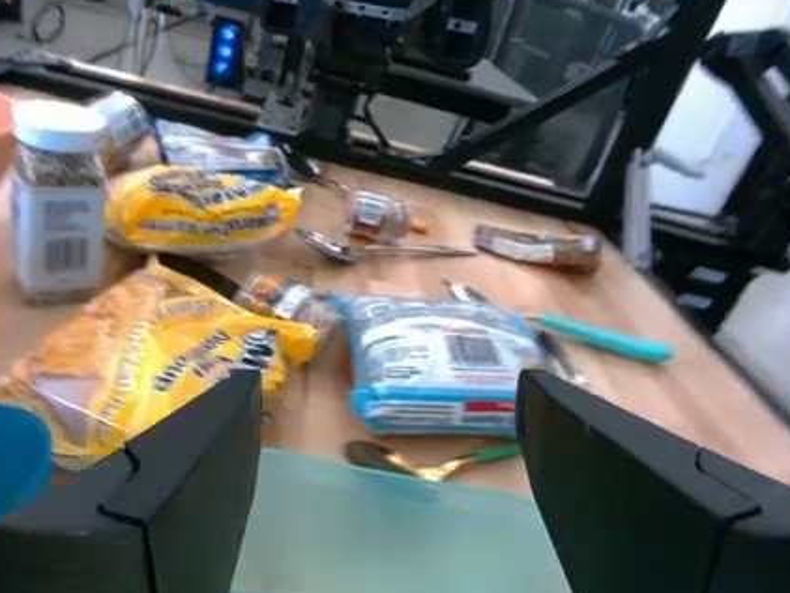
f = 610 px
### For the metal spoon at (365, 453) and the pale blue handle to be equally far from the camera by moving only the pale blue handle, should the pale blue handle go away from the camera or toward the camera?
Toward the camera

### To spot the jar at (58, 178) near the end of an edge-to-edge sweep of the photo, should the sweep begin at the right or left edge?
Right

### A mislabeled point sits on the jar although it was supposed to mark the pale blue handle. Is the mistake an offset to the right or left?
Left

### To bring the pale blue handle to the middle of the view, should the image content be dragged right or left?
Left

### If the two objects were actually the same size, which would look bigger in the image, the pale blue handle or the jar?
The jar

